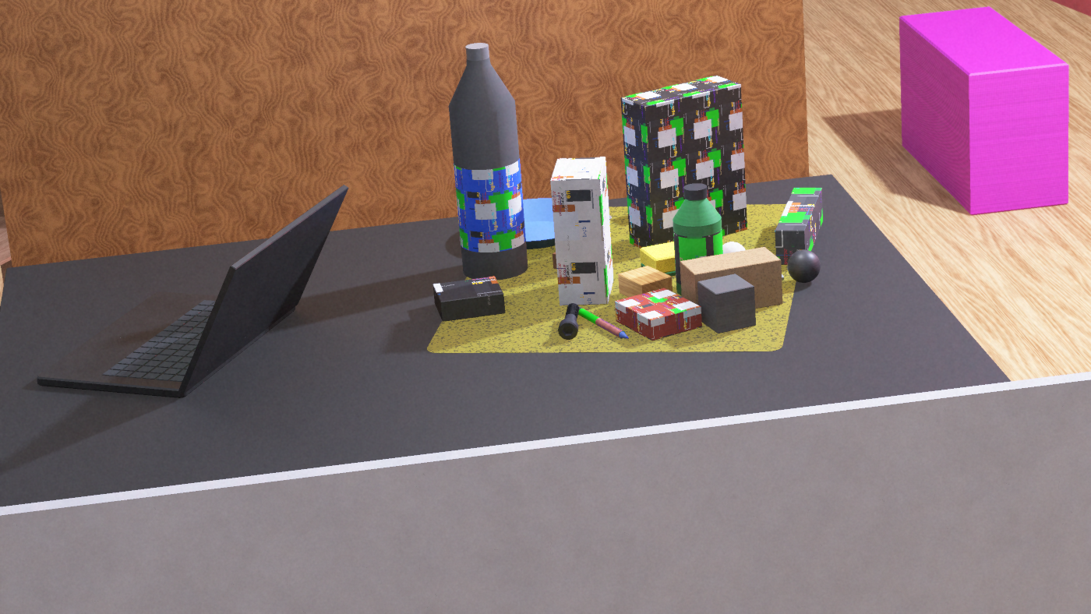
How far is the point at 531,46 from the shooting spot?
376.3cm

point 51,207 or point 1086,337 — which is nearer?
point 51,207

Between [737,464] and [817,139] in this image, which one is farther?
[817,139]

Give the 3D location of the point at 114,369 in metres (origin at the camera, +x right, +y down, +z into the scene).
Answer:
(-0.534, 0.078, 3.127)

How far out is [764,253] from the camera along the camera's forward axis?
321.1cm

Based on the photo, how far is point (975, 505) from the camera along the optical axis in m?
2.572

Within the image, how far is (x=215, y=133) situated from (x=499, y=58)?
1.429 ft

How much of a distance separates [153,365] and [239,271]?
227 millimetres

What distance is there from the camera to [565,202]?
3208 millimetres

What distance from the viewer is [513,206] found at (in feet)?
10.978

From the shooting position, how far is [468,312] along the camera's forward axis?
3237mm

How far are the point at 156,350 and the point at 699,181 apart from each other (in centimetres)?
77.4

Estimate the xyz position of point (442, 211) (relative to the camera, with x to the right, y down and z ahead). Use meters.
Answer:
(-0.157, -0.145, 3.830)

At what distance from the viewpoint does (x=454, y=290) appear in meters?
3.261

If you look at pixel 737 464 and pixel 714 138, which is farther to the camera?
pixel 714 138

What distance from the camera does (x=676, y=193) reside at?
3410 mm

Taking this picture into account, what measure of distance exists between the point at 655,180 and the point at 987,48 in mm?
2186
